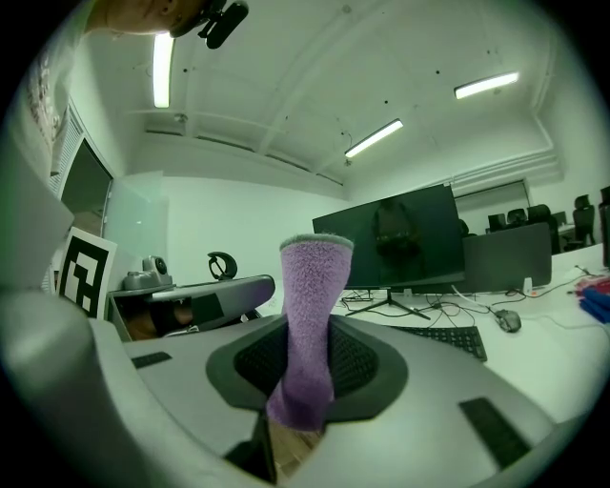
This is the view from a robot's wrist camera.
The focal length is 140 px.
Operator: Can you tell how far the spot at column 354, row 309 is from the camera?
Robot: 2.1 feet
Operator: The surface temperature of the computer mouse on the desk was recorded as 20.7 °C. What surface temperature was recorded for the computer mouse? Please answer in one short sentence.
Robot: The recorded surface temperature of the computer mouse was 20.7 °C.
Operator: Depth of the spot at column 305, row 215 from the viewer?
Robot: 10.4 feet
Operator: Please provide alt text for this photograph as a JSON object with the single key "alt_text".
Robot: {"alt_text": "Fisheye view from a gripper holding a fuzzy purple item in an office with a monitor, keyboard and mouse on a white desk."}
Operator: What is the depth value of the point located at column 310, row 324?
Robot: 0.3 feet
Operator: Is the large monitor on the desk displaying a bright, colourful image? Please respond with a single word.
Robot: No
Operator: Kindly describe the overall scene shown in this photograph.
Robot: The photograph is a fisheye view of an office, with a soft purple item held upright by the gripper in the foreground. Behind it is a white desk with a dark monitor, a black keyboard, a mouse and several cables. Bright strip lights hang from the white ceiling, and dark office chairs are visible on the right.
